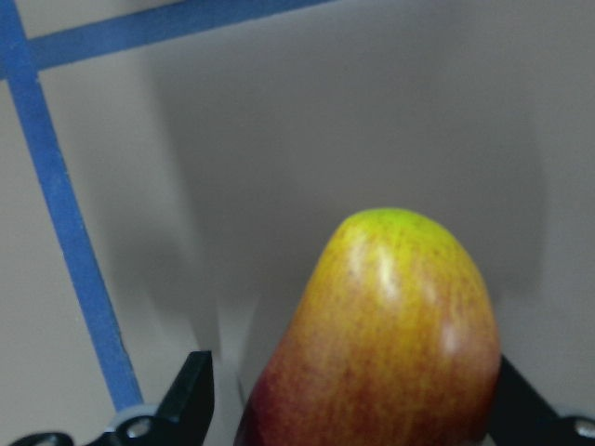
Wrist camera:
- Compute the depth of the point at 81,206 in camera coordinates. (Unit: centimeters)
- 15.0 centimeters
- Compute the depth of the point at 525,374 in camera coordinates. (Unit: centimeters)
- 16.1 centimeters
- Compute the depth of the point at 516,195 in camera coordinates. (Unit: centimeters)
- 14.6 centimeters
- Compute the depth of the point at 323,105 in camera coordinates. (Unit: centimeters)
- 14.0 centimeters
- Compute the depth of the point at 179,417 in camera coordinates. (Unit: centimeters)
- 11.3 centimeters
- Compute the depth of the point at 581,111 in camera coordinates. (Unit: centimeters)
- 13.9 centimeters
